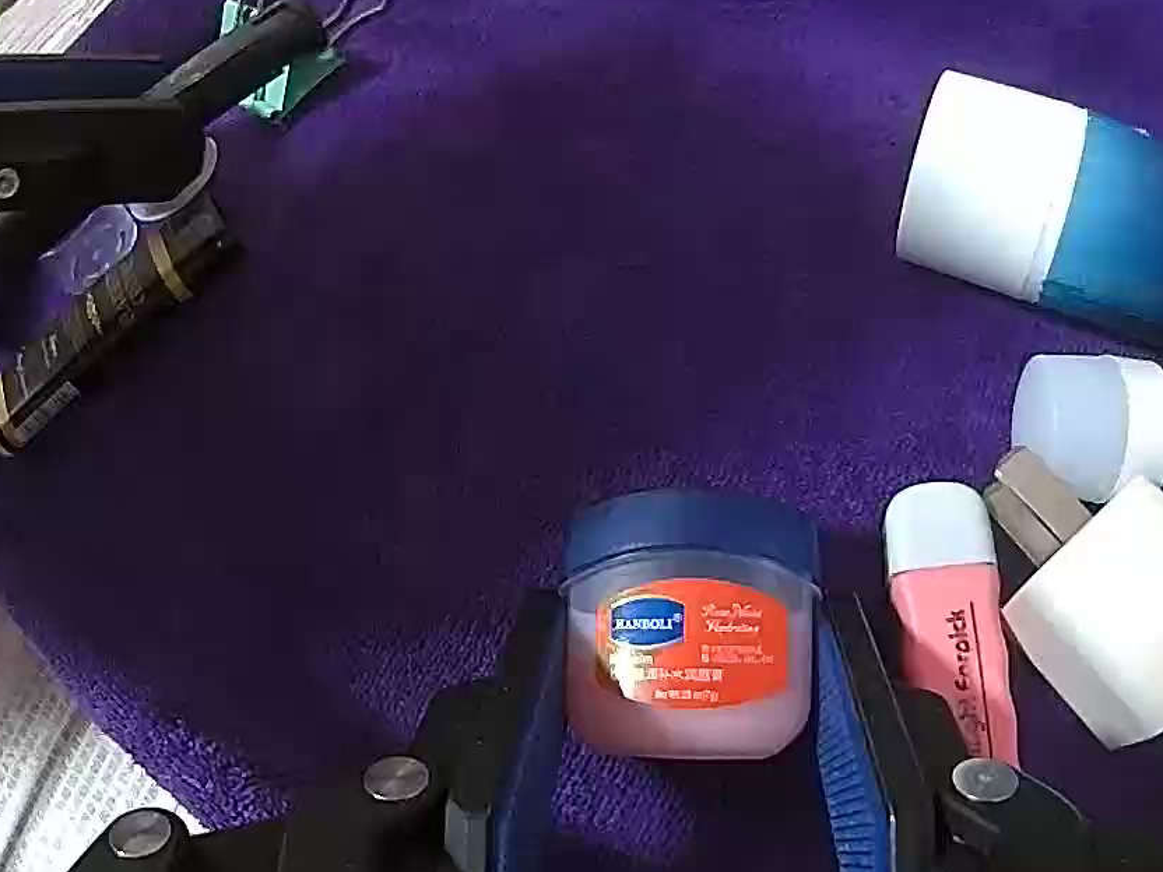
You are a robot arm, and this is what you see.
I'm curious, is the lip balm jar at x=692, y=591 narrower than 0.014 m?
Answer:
no
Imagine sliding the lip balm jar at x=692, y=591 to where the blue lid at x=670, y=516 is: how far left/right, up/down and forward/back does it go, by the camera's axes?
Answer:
left 0.003 m, up 0.009 m, forward 0.005 m
